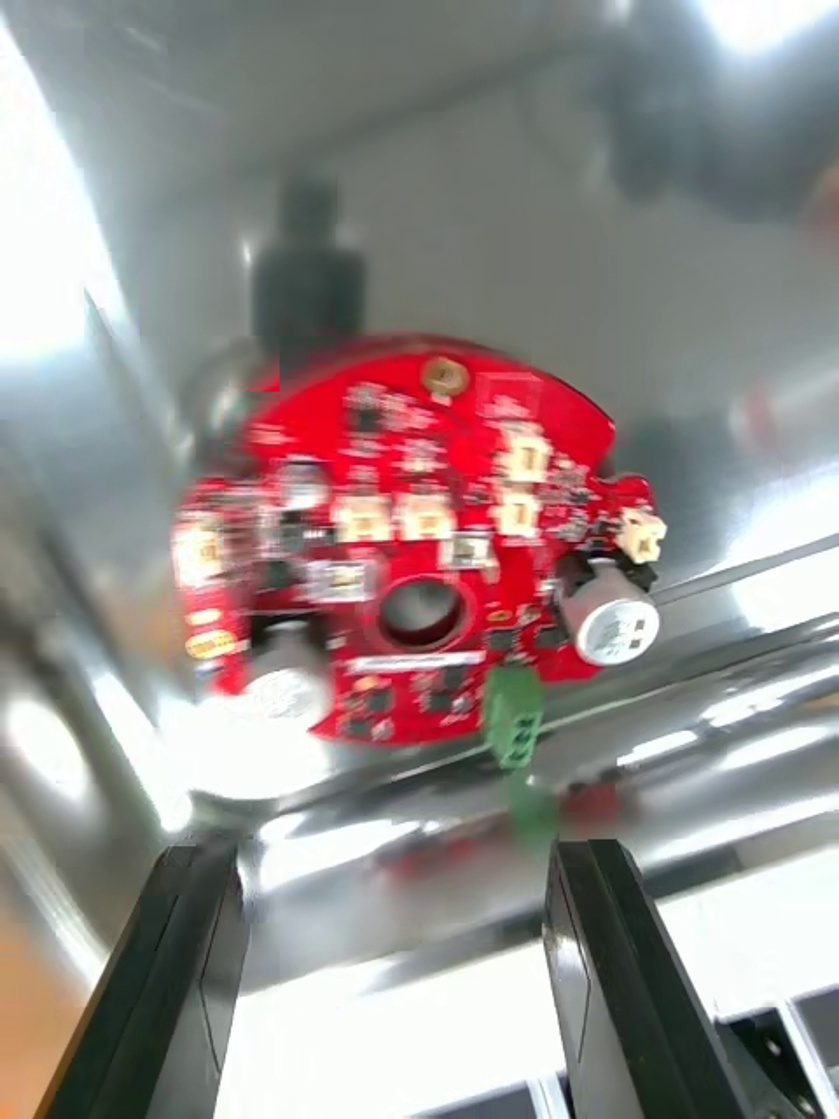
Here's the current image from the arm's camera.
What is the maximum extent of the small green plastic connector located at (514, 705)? 0.022 metres
